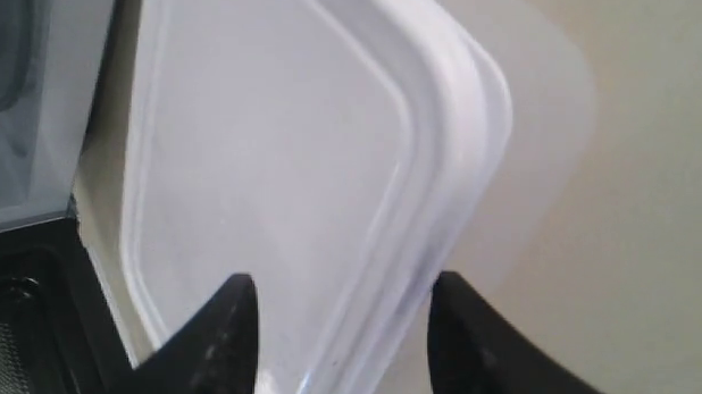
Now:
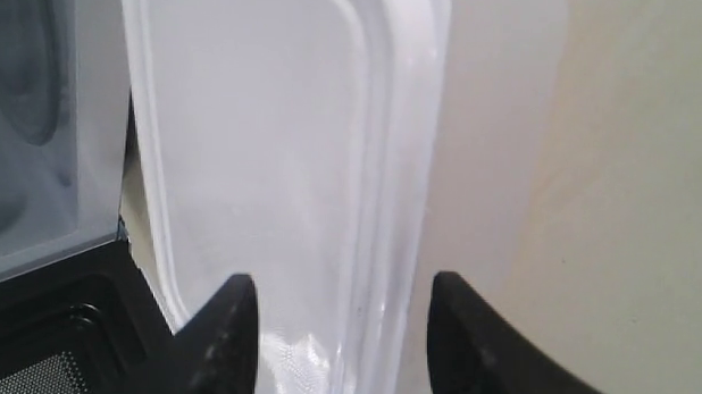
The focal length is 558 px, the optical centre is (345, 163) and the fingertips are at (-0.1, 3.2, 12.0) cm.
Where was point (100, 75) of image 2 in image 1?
[72, 49]
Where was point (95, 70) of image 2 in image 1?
[68, 44]
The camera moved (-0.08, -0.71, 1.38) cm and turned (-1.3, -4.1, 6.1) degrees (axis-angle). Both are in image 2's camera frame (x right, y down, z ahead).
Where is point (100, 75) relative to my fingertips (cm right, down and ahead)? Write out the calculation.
Same point in image 1: (72, 49)
Lens distortion: small
Corrected for the turn = (72, 49) rotated by (1.3, 4.1, -6.1) degrees = (108, 66)
Disparity in y = 66 − 75 = -9 px, too small to triangulate
Depth ≈ 30.9 cm
Right of the camera ≈ -13.4 cm
Down from the camera ≈ -4.8 cm
From the fingertips = (right, down, depth) − fingertips = (-13.4, -4.8, 30.9) − (-0.1, 3.2, 12.0) = (-13.3, -8.0, 18.9) cm
Would the fingertips close on that exact spot? no
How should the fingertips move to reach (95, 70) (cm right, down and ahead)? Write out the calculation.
Same point in image 1: (68, 44)
Lens distortion: small
Corrected for the turn = (68, 44) rotated by (1.3, 4.1, -6.1) degrees = (104, 62)
Disparity in x = 104 − 95 = 9 px, too small to triangulate
Depth ≈ 30.4 cm
Right of the camera = (x − centre x) × depth ÷ focal length = (95 − 345) × 30.4 ÷ 558 = -13.6 cm
Down from the camera = (y − centre y) × depth ÷ focal length = (70 − 163) × 30.4 ÷ 558 = -5.1 cm
From the fingertips = (right, down, depth) − fingertips = (-13.6, -5.1, 30.4) − (-0.1, 3.2, 12.0) = (-13.5, -8.3, 18.4) cm
Would the fingertips close on that exact spot? no
